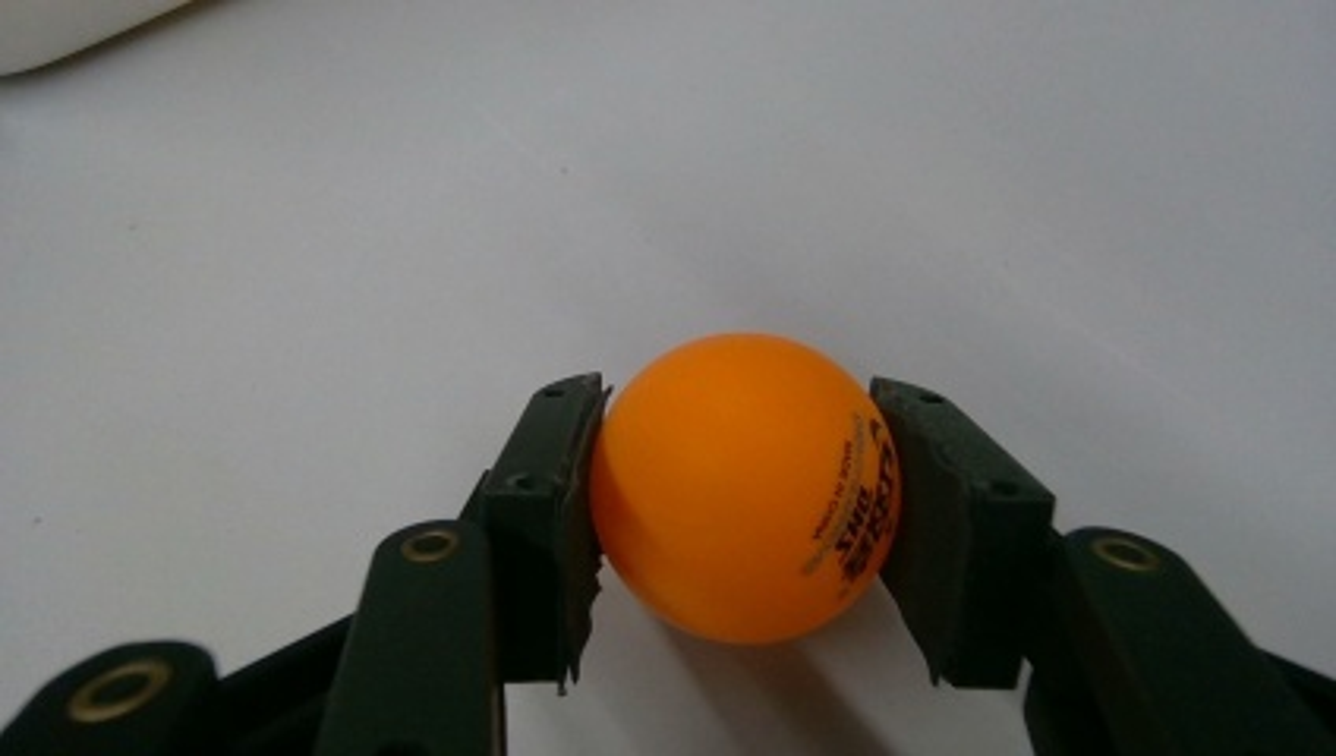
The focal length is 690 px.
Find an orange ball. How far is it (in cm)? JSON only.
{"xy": [745, 477], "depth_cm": 6.3}
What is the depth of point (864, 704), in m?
0.105
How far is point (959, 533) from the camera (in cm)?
6.8
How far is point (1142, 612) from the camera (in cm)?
5.5
